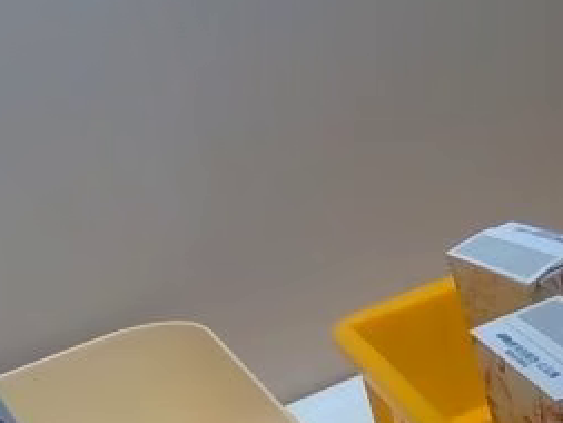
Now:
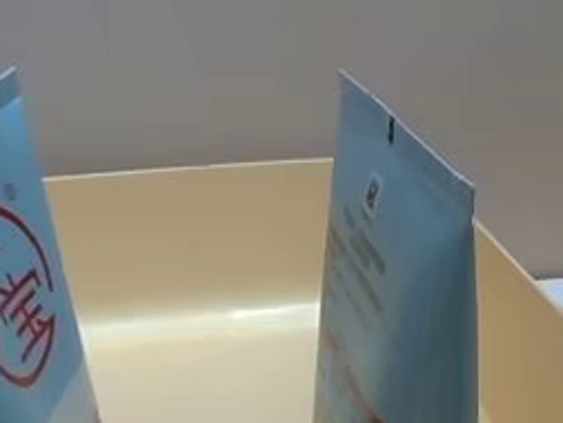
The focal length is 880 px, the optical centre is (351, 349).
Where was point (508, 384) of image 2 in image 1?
out of view
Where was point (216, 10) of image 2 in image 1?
out of view
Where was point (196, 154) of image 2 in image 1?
out of view
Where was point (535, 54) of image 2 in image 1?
[267, 186]
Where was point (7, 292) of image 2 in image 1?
out of view
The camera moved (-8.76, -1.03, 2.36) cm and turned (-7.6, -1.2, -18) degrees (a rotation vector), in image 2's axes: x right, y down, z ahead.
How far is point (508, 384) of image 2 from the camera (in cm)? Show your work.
In image 1: out of view, so can't triangulate
Estimated depth ≈ 35.0 cm
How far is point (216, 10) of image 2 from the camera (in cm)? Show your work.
In image 1: out of view, so can't triangulate
Estimated depth ≈ 39.3 cm
